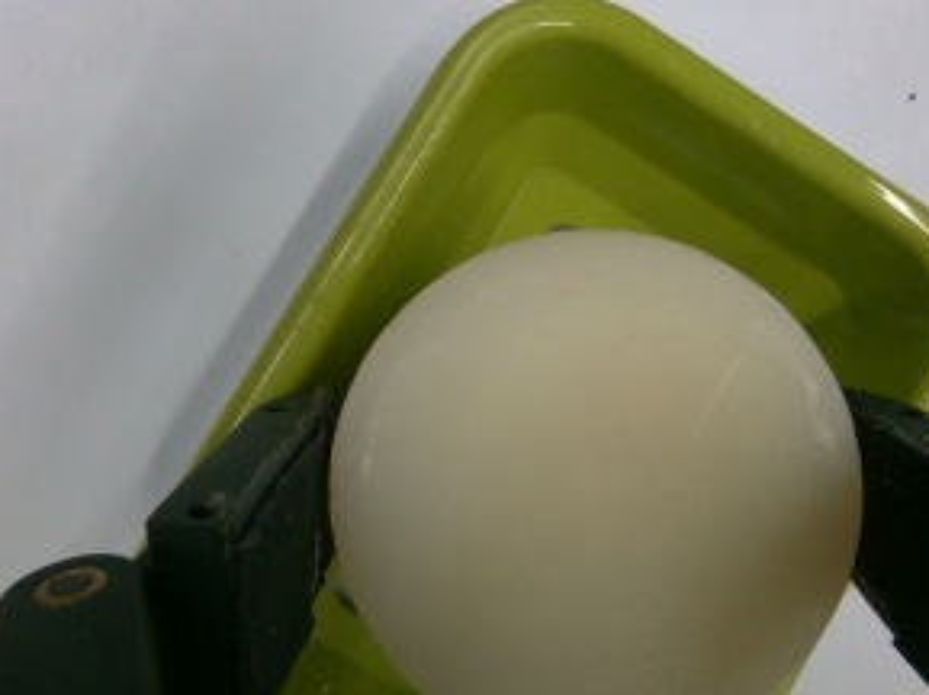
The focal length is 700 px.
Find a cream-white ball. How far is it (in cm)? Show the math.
Position in the image: (599, 468)
Edge pixels: (332, 493), (859, 493)
Size in the image = 859 − 332 = 527 px
True size ≈ 6.0 cm
Depth = focal length × true size ÷ size in the image = 700 × 6.0 ÷ 527 = 8.0 cm
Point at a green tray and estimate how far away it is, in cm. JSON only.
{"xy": [580, 127], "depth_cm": 12.0}
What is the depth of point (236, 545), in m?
0.065
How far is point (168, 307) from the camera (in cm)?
12.9
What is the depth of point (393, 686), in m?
0.125
